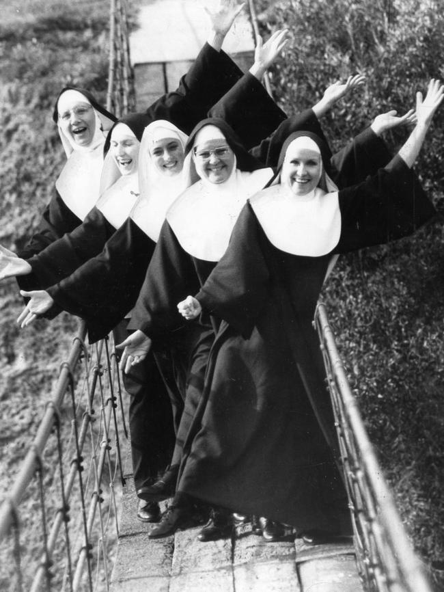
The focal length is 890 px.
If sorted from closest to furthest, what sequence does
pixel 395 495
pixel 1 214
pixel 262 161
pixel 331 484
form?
pixel 331 484, pixel 262 161, pixel 395 495, pixel 1 214

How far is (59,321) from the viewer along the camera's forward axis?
9.43 m

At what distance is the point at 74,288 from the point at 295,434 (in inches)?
59.1

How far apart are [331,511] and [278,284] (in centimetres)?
112

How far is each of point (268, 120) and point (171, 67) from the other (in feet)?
8.75

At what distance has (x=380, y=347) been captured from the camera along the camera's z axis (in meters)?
7.69

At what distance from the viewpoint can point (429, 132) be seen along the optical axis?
7.36 m

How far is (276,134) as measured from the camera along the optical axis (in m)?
4.94

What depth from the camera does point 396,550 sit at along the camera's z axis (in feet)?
8.75

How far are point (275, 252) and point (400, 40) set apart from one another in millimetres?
3615

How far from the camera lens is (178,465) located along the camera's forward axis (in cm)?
456

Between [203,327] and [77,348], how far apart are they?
27.1 inches

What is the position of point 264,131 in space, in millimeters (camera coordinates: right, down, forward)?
(260, -1001, 5410)

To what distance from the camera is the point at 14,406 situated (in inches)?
360

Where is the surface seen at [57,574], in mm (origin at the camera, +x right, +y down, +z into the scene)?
(-1690, 2851, 9094)

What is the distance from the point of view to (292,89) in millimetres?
7652

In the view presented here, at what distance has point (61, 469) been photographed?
148 inches

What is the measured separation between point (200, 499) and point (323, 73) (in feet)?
14.7

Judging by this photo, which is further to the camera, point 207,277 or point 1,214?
point 1,214

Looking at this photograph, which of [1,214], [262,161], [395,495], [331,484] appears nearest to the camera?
[331,484]

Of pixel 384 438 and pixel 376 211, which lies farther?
pixel 384 438

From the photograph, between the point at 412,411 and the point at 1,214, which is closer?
the point at 412,411

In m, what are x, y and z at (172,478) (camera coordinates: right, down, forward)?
(-0.26, 0.96, 4.68)
